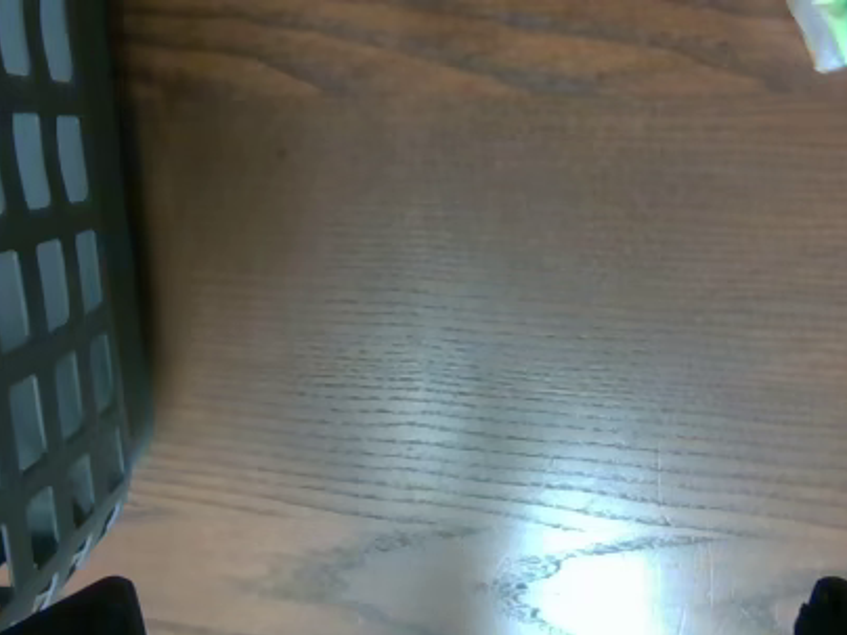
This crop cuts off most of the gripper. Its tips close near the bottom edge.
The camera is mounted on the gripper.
the teal wipes packet vertical misalignment, end effector frame (centimetres; use signs: + is up): 7.6
the teal wipes packet offset left or right of the jaws (centimetres; positive means right): 11.6
forward reach from the fingertips to the teal wipes packet (centimetres): 16.0
